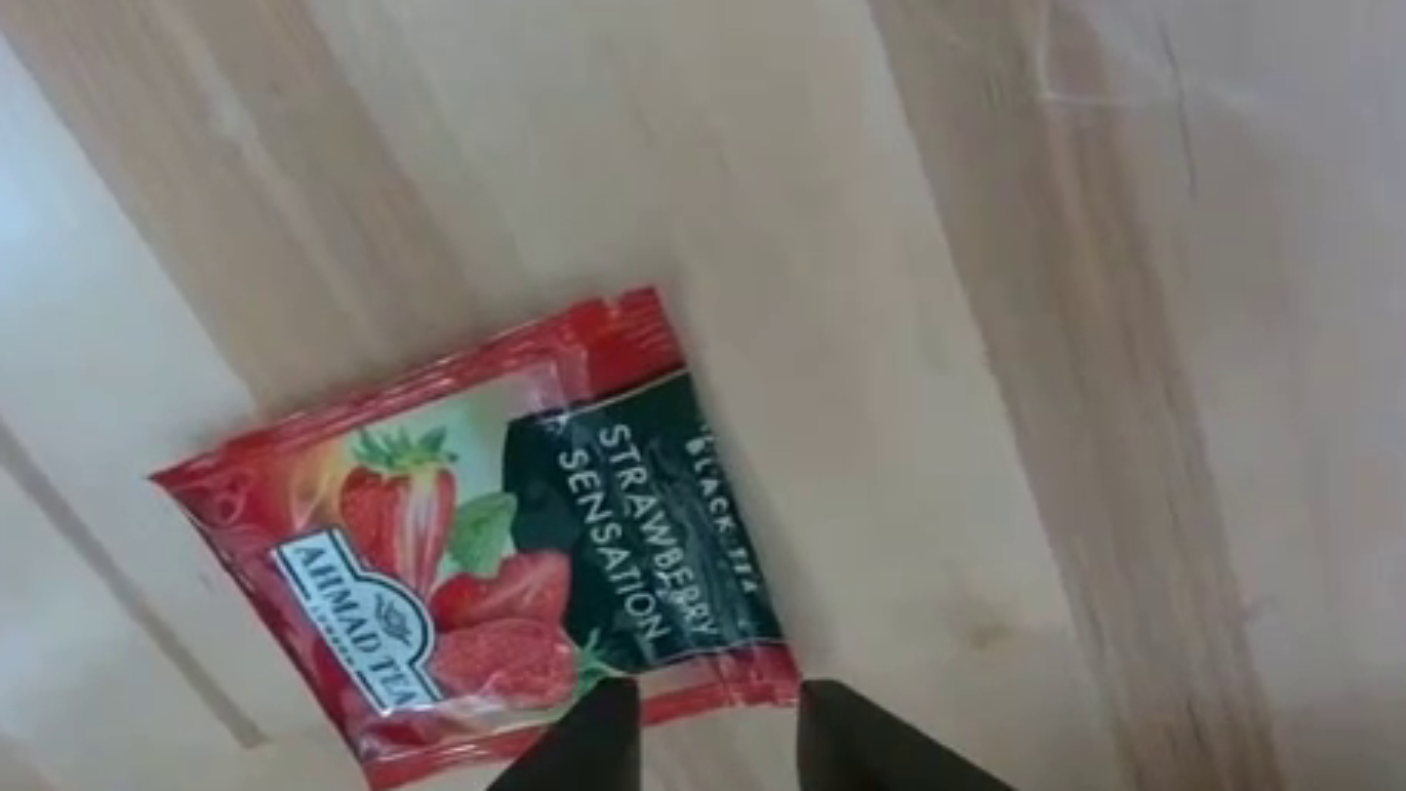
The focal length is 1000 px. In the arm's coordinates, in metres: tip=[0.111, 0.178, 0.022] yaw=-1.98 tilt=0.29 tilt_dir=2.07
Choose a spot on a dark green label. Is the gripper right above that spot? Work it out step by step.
Dark green label: pixel (666, 549)
Spot straight below the gripper: (745, 550)
Error right in the picture ~ -0.010 m
Error up in the picture ~ -0.001 m
Picture right, in the arm's axes = (cos(yaw), sin(yaw)) = (cos(-1.98), sin(-1.98)) = (-0.398, -0.917)
Picture up, in the arm's axes = (-sin(yaw), cos(yaw)) = (0.917, -0.398)
Move = error right * picture right + error up * picture up = -0.010 * (-0.398, -0.917) + (-0.001) * (0.917, -0.398) = (0.003, 0.010) m
Goal = tip + move = (0.111, 0.178) + (0.003, 0.010) = (0.114, 0.188) m
Length of the move = sqrt(0.003**2 + 0.010**2) = 0.010 m
Lined up (within 0.02 m)? 0.010 < 0.02, so yes
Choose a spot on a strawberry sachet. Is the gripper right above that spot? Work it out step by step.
Strawberry sachet: pixel (484, 537)
Spot straight below the gripper: (745, 550)
Error right in the picture ~ -0.036 m
Error up in the picture ~ -0.002 m
Picture right, in the arm's axes = (cos(yaw), sin(yaw)) = (cos(-1.98), sin(-1.98)) = (-0.398, -0.917)
Picture up, in the arm's axes = (-sin(yaw), cos(yaw)) = (0.917, -0.398)
Move = error right * picture right + error up * picture up = -0.036 * (-0.398, -0.917) + (-0.002) * (0.917, -0.398) = (0.012, 0.034) m
Goal = tip + move = (0.111, 0.178) + (0.012, 0.034) = (0.123, 0.212) m
Length of the move = sqrt(0.012**2 + 0.034**2) = 0.036 m
Lined up (within 0.02 m)? 0.036 >= 0.02, so no
